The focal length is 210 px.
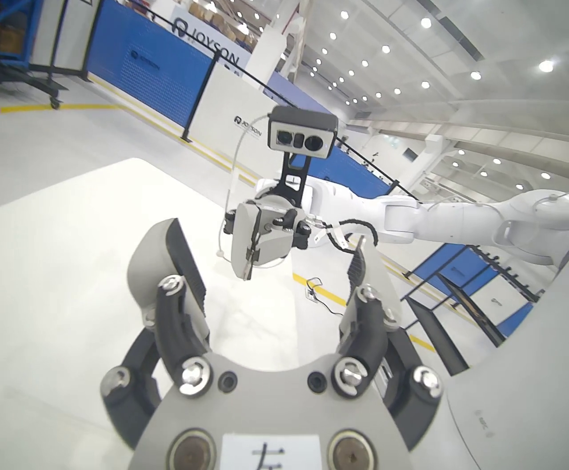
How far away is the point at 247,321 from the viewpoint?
436mm

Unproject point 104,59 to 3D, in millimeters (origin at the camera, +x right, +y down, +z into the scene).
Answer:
(-2114, -2153, 2374)

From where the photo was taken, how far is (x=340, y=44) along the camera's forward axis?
458.4cm

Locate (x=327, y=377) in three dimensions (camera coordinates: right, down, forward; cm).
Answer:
(1.5, 4.2, 6.2)

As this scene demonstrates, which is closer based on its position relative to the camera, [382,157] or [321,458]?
[321,458]

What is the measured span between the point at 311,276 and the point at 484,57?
12.558 ft

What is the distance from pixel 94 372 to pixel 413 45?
5244 millimetres

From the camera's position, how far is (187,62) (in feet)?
7.89

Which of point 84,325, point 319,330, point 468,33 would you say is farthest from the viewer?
point 468,33

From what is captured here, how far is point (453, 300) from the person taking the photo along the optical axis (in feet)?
14.17

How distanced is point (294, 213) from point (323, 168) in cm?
297.8

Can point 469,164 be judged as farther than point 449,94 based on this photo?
Yes

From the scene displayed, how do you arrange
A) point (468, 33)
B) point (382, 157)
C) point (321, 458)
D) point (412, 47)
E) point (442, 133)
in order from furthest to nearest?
point (382, 157) → point (442, 133) → point (412, 47) → point (468, 33) → point (321, 458)

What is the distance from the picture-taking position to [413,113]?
4846 millimetres

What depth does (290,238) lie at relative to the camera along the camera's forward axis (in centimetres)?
18.8

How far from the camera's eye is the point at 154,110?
270.6 cm

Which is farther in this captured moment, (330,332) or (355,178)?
(355,178)

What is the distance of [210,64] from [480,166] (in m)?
5.59

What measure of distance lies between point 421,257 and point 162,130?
4.58 m

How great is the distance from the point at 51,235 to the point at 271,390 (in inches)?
17.56

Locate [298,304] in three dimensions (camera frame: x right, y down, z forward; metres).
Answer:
(0.171, 0.534, 1.634)

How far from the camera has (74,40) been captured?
2070 millimetres

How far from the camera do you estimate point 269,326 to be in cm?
46.2
